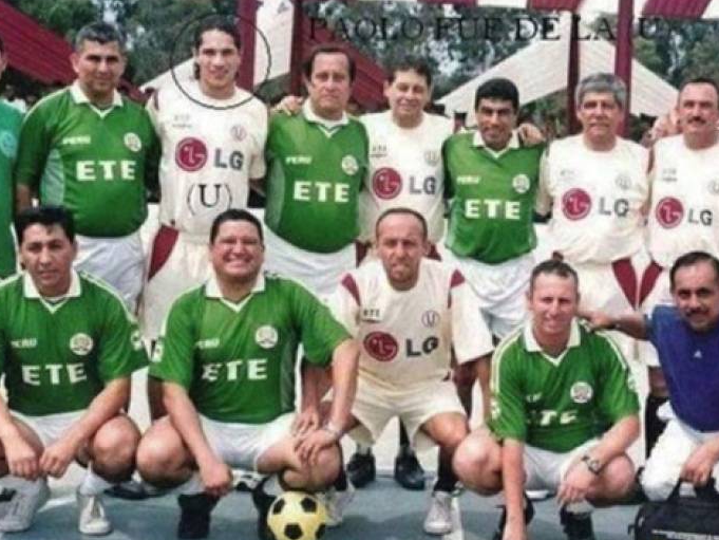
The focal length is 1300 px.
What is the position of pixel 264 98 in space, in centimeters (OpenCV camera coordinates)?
(-24, -44, 335)

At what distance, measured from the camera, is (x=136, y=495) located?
3061mm

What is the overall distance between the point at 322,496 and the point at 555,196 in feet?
3.28

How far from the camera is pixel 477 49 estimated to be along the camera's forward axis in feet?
10.4

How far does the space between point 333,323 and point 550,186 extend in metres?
0.79

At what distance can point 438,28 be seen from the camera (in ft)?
10.1

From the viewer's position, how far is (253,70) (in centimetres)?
331

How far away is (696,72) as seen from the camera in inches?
125

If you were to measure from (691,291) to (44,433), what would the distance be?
1.41 metres

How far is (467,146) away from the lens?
3.31 m

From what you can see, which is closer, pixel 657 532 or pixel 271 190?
pixel 657 532

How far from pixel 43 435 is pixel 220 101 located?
92cm

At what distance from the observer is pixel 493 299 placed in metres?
3.36

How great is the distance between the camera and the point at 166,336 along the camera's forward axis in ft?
9.17

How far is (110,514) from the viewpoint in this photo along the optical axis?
9.67 ft

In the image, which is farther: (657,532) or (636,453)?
(636,453)

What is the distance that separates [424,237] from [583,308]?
1.63ft

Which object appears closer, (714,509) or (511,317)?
(714,509)

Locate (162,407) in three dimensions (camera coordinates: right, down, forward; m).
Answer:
(-0.47, 0.32, 3.07)

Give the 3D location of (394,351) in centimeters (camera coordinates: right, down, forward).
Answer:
(8, 19, 301)

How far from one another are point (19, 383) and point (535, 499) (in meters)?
1.20
